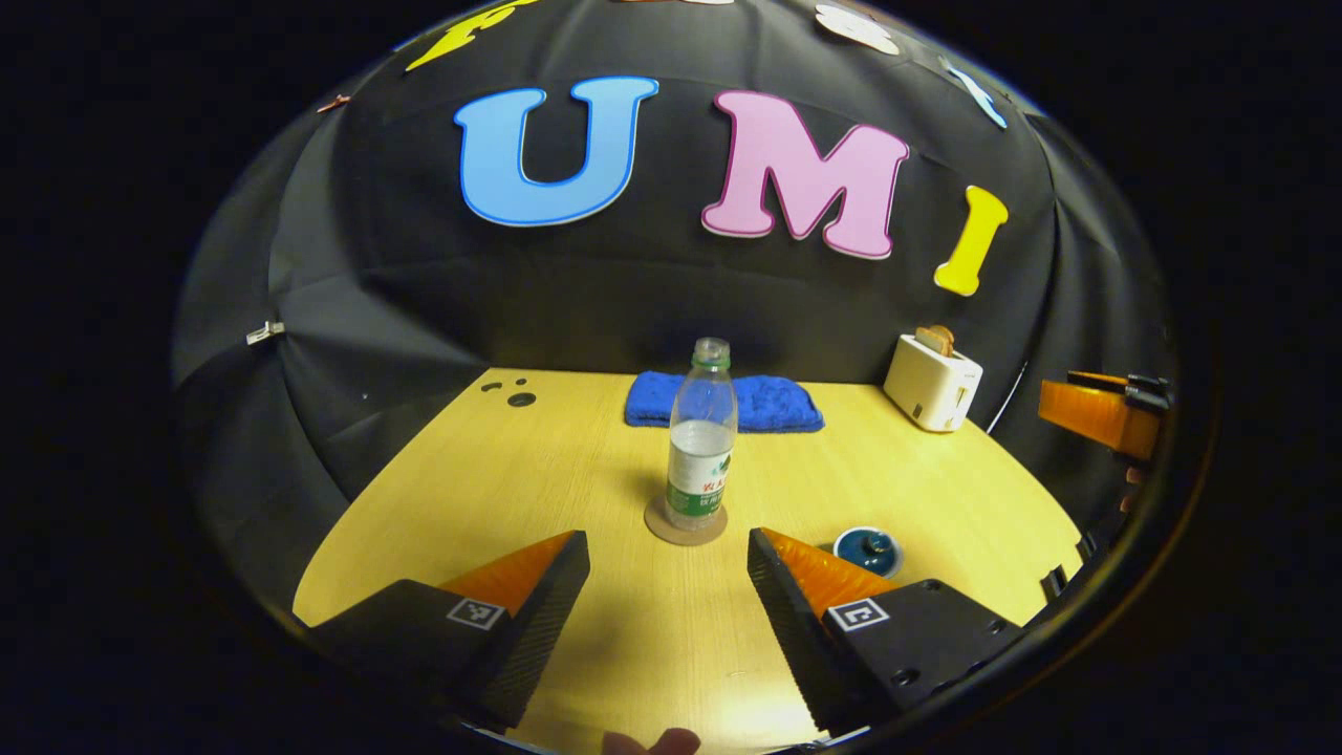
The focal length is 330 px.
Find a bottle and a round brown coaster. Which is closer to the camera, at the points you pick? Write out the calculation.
Bottle: pixel (706, 396), depth ≈ 26.5 cm
Round brown coaster: pixel (677, 536), depth ≈ 32.9 cm
Depths: 26.5 < 32.9
Closer: bottle
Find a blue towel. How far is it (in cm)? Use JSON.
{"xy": [776, 407], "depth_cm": 55.7}
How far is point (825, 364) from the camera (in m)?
0.651
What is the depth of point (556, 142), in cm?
34.4
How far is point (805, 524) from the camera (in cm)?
34.5
